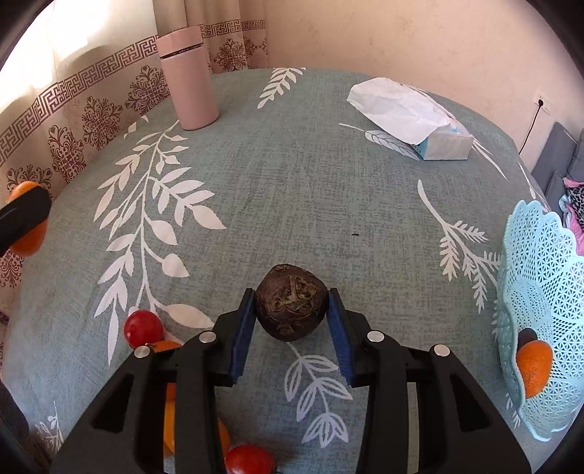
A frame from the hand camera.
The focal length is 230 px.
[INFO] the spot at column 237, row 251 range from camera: 0.167 meters
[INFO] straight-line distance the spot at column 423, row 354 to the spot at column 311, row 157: 0.204 meters
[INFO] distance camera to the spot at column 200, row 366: 0.060 meters
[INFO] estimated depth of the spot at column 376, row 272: 0.152 meters
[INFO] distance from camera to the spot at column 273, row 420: 0.101 meters
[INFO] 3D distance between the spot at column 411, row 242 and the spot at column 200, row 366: 0.169 meters
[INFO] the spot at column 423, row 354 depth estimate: 0.067 meters
